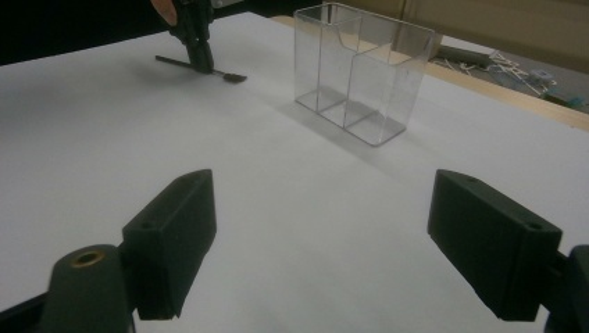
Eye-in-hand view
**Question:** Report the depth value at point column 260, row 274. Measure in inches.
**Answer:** 7.7

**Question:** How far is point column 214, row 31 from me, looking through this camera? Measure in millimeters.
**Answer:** 532

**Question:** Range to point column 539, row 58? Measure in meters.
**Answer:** 1.325

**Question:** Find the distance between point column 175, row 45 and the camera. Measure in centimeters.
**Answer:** 48.2

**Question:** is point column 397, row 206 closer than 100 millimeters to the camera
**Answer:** no

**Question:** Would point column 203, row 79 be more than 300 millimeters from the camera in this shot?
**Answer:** yes

